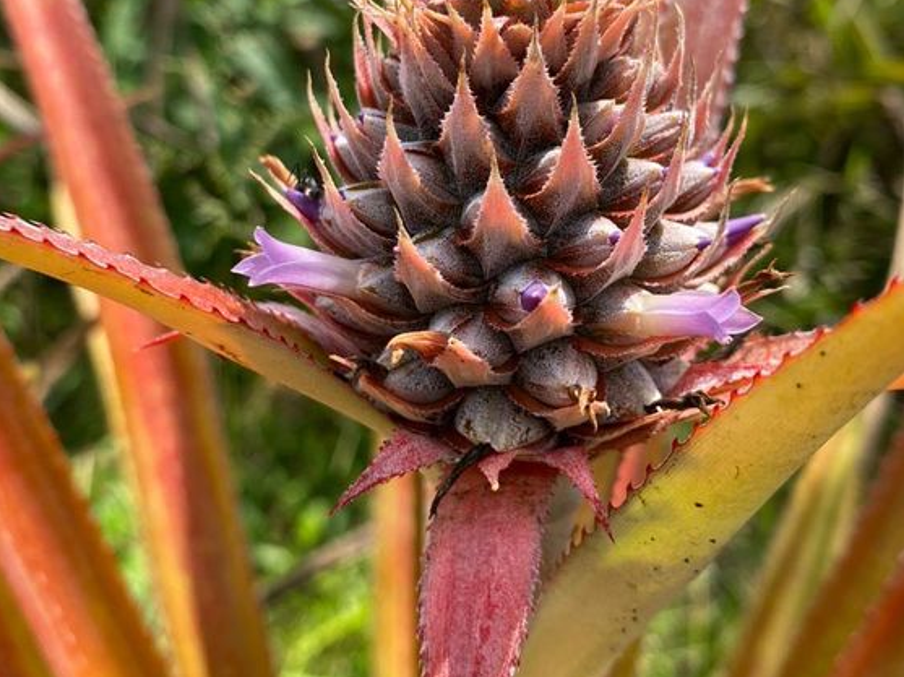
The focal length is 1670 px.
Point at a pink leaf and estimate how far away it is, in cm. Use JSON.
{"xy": [473, 632], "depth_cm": 24.4}
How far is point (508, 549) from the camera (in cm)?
25.3
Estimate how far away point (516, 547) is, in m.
0.253
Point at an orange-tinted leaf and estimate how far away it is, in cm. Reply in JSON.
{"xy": [765, 638], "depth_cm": 42.8}
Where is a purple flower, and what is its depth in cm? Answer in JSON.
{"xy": [671, 314], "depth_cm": 25.8}
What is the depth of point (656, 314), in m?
0.258
